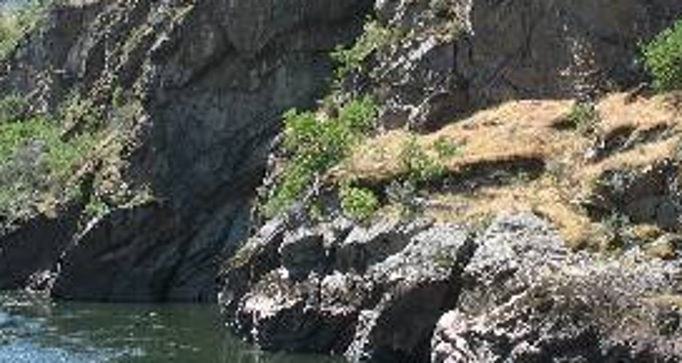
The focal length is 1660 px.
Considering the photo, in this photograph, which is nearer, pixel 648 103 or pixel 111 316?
pixel 648 103

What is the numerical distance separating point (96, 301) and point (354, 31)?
1439cm

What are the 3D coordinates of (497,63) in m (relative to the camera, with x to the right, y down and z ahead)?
(5.16, -3.89, 54.81)

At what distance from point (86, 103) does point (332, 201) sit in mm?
26540

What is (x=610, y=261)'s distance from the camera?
42213 millimetres

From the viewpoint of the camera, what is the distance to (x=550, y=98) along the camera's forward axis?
53.4m

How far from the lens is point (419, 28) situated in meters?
58.2

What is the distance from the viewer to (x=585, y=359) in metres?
39.9

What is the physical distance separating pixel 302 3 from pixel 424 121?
12016 mm

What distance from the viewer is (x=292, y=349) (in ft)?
157

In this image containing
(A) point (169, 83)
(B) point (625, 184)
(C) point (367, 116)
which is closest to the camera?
(B) point (625, 184)

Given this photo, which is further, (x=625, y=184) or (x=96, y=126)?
(x=96, y=126)

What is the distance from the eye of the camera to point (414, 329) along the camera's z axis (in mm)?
44448

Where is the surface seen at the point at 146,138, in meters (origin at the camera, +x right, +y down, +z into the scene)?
(-7.62, -1.66, 66.57)

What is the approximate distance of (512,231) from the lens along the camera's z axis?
4413cm

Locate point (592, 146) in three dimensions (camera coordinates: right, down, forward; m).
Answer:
(7.30, -1.03, 47.94)

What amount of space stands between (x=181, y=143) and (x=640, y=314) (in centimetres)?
2980

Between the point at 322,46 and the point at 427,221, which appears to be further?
the point at 322,46

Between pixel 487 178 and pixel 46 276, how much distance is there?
2530 centimetres

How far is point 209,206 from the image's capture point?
6592 cm

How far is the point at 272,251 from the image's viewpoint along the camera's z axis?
51713 mm

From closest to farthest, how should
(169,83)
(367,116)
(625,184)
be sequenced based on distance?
(625,184) → (367,116) → (169,83)

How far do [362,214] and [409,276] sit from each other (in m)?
3.87
